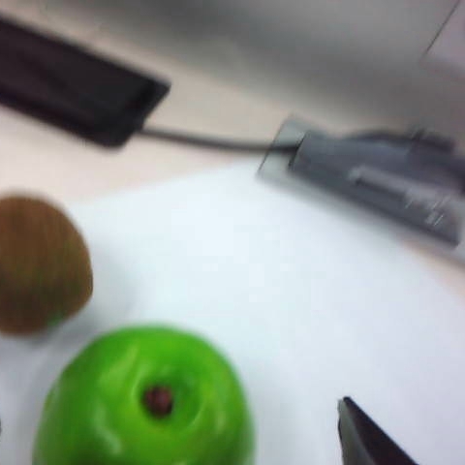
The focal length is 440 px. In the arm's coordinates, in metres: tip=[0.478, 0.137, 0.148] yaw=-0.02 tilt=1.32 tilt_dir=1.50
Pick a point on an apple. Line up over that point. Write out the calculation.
Apple: pixel (145, 402)
Where the gripper would land: (144, 460)
Offset right in the picture ≈ -0.002 m
Offset up in the picture ≈ 0.016 m
Picture right, in the arm's axes = (cos(yaw), sin(yaw)) = (cos(-0.02), sin(-0.02)) = (1.000, -0.020)
Picture up, in the arm's axes = (-sin(yaw), cos(yaw)) = (0.020, 1.000)
Move = offset right * picture right + offset up * picture up = -0.002 * (1.000, -0.020) + 0.016 * (0.020, 1.000) = (-0.002, 0.016) m
Goal = tip + move = (0.478, 0.137) + (-0.002, 0.016) = (0.476, 0.153) m
Distance to move = sqrt((-0.002)^2 + 0.016^2) = 0.016 m
Lined up to begin with (within 0.02 m)? 0.016 < 0.02, so yes
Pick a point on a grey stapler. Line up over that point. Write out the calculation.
Grey stapler: pixel (395, 183)
Where the gripper would land: (144, 460)
Offset right in the picture ≈ 0.162 m
Offset up in the picture ≈ 0.211 m
Picture right, in the arm's axes = (cos(yaw), sin(yaw)) = (cos(-0.02), sin(-0.02)) = (1.000, -0.020)
Picture up, in the arm's axes = (-sin(yaw), cos(yaw)) = (0.020, 1.000)
Move = offset right * picture right + offset up * picture up = 0.162 * (1.000, -0.020) + 0.211 * (0.020, 1.000) = (0.166, 0.208) m
Goal = tip + move = (0.478, 0.137) + (0.166, 0.208) = (0.644, 0.345) m
Distance to move = sqrt(0.166^2 + 0.208^2) = 0.266 m
Lined up to begin with (within 0.02 m)? 0.266 >= 0.02, so no
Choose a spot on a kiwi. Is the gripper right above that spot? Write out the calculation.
Kiwi: pixel (20, 261)
Where the gripper would land: (144, 460)
Offset right in the picture ≈ -0.061 m
Offset up in the picture ≈ 0.079 m
Picture right, in the arm's axes = (cos(yaw), sin(yaw)) = (cos(-0.02), sin(-0.02)) = (1.000, -0.020)
Picture up, in the arm's axes = (-sin(yaw), cos(yaw)) = (0.020, 1.000)
Move = offset right * picture right + offset up * picture up = -0.061 * (1.000, -0.020) + 0.079 * (0.020, 1.000) = (-0.059, 0.080) m
Goal = tip + move = (0.478, 0.137) + (-0.059, 0.080) = (0.419, 0.217) m
Distance to move = sqrt((-0.059)^2 + 0.080^2) = 0.099 m
Lined up (within 0.02 m)? 0.099 >= 0.02, so no
